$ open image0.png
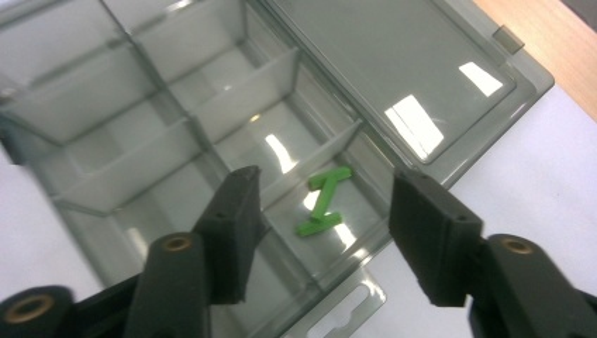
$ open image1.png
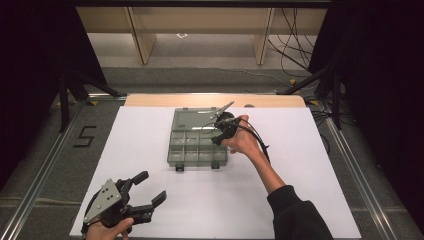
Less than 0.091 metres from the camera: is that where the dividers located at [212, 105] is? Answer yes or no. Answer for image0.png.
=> No
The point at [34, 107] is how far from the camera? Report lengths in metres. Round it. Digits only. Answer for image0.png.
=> 0.14
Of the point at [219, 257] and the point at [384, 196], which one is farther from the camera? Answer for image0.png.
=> point at [384, 196]
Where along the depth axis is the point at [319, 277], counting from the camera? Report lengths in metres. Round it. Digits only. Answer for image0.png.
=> 0.16
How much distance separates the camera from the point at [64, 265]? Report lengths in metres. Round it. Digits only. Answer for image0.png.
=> 0.15
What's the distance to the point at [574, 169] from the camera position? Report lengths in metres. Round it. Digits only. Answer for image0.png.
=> 0.19
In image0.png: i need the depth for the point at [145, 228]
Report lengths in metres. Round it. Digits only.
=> 0.16
